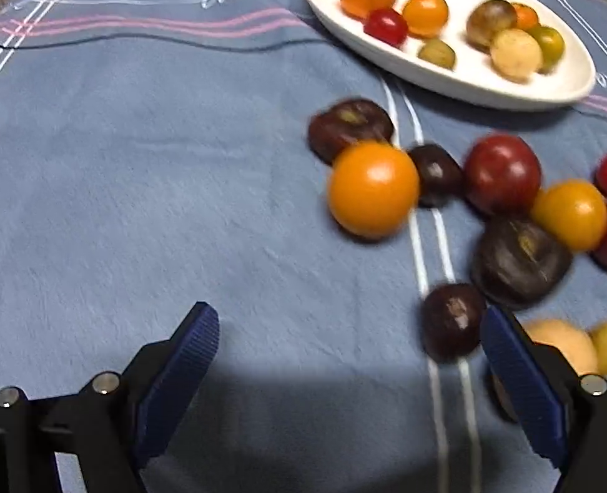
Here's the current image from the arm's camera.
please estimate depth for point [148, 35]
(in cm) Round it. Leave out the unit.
23
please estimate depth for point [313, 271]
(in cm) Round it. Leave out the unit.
16
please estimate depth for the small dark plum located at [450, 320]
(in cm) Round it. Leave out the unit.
13
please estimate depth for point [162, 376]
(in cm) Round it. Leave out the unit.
8
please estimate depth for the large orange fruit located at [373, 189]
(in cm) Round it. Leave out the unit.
14
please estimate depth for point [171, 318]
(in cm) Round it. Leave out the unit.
14
